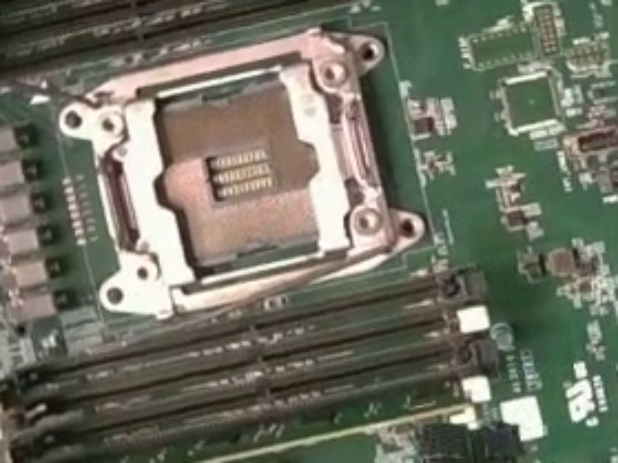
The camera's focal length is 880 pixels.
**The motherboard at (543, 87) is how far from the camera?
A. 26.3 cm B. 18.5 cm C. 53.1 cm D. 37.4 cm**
A

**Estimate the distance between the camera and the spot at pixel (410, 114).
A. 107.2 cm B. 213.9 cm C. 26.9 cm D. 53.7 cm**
C

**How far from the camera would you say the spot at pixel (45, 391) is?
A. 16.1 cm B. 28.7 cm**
B

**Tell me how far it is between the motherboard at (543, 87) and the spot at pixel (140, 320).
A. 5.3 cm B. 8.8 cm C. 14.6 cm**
C

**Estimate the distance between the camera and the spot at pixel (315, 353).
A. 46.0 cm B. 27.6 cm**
B

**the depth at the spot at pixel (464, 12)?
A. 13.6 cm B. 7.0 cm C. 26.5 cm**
C

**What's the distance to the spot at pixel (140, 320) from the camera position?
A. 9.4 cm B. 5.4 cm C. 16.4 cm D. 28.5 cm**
D

